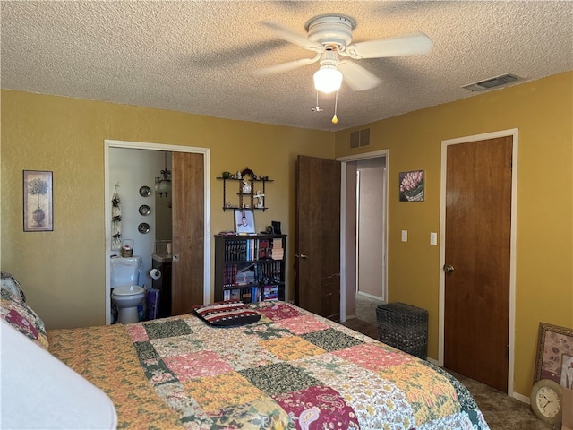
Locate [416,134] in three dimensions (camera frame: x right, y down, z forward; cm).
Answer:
(132, -81, 377)

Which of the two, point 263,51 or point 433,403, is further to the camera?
point 263,51

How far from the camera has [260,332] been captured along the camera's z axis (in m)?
2.27

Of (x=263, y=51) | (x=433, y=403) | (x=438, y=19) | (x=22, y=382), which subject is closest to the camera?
(x=22, y=382)

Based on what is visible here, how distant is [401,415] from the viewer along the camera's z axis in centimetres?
152

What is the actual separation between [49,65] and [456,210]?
11.3ft

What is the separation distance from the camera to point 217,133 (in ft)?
13.3

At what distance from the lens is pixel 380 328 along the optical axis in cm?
371

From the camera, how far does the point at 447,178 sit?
11.4ft

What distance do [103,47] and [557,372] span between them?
375 centimetres

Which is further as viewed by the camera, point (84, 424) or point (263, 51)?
point (263, 51)

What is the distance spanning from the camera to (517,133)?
293 cm

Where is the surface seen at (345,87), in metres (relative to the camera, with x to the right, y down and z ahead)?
(0.48, -1.04, 3.04)

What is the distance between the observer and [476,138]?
3213 millimetres

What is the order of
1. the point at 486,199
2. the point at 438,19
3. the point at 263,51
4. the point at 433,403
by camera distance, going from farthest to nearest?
the point at 486,199
the point at 263,51
the point at 438,19
the point at 433,403

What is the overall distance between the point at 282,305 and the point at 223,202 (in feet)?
5.34

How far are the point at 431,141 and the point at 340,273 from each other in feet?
6.55

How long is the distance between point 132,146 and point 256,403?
2.97 metres

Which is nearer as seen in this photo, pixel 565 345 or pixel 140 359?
pixel 140 359

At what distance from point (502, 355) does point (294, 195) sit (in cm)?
266

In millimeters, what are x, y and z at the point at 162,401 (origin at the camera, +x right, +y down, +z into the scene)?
(-480, 722, 1443)

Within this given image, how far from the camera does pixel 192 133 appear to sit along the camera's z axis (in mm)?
3922

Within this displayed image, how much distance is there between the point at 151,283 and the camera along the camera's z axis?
5.07 m
